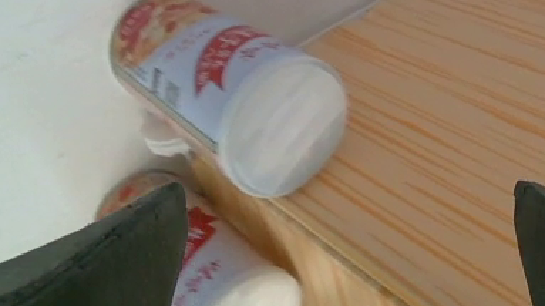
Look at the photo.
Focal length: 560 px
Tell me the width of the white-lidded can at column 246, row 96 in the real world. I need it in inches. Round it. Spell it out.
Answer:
two inches
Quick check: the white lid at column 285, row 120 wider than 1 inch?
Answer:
yes
